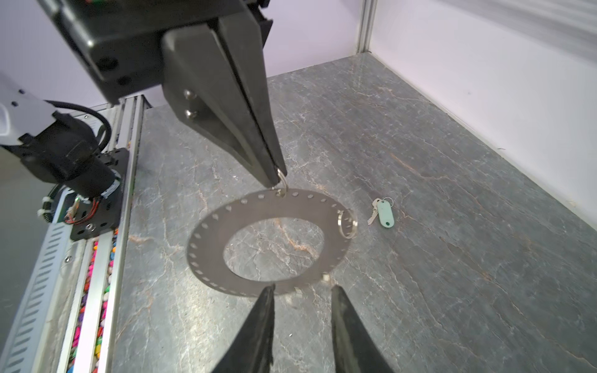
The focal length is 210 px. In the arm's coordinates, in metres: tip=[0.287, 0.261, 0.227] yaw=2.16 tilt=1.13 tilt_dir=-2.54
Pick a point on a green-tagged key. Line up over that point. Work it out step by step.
Green-tagged key: at (384, 207)
Spot straight below the gripper: (307, 338)
Gap right in the picture ≈ 0.134 m
Gap up in the picture ≈ 0.172 m
Picture right, in the arm's axes = (cos(yaw), sin(yaw)) = (cos(2.16), sin(2.16)) = (-0.556, 0.831)
Picture up, in the arm's axes = (-sin(yaw), cos(yaw)) = (-0.831, -0.556)
Move = gap right × picture right + gap up × picture up = 0.134 × (-0.556, 0.831) + 0.172 × (-0.831, -0.556) = (-0.217, 0.016) m
Goal = tip + move = (0.287, 0.261) + (-0.217, 0.016) = (0.070, 0.277) m
Length of the move = √((-0.217)² + 0.016²) = 0.218 m
Lined up before moving (within 0.02 m)? 0.218 ≥ 0.02, so no
